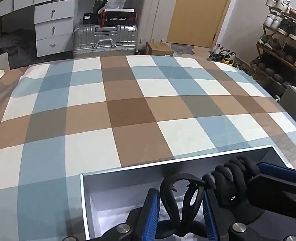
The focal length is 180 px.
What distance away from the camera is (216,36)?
215.4 centimetres

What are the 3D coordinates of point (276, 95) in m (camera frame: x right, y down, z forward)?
(1.082, -0.264, 1.256)

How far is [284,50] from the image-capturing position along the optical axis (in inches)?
44.45

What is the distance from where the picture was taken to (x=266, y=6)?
1.390 meters

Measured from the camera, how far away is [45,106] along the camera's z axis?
0.263 metres

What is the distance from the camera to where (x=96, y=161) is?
0.646ft

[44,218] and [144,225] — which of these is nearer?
[144,225]

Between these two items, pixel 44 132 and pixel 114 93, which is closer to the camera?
pixel 44 132

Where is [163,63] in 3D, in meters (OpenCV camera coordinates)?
(0.035, -0.144, 0.434)

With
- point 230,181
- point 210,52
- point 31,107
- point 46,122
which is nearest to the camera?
point 230,181

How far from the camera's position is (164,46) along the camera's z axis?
142.1cm

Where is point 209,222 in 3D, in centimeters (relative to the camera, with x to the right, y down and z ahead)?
(3.1, 5.4, 8.1)

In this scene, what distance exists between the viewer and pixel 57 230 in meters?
0.131

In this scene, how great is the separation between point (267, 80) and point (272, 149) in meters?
1.571

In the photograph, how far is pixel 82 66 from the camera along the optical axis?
0.378m

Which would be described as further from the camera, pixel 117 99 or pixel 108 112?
pixel 117 99

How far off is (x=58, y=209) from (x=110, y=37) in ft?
4.183

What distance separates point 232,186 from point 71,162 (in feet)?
0.556

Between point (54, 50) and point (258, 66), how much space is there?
1825 millimetres

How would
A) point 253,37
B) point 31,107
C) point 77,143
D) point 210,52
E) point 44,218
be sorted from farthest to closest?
point 210,52
point 253,37
point 31,107
point 77,143
point 44,218

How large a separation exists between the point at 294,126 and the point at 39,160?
488 millimetres

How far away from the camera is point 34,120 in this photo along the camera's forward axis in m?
0.237

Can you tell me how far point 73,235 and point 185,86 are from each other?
312 mm
